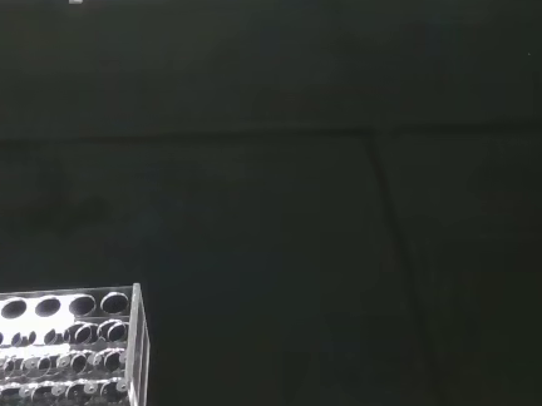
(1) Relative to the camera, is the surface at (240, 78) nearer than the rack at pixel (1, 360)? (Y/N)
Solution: N
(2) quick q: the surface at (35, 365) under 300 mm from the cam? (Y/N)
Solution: N
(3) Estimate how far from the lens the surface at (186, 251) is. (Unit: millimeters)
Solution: 680 mm
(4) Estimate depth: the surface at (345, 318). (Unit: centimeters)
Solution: 62.9 cm
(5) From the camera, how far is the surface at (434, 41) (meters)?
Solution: 0.943 m
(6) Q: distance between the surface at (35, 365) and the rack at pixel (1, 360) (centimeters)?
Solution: 2.4 cm
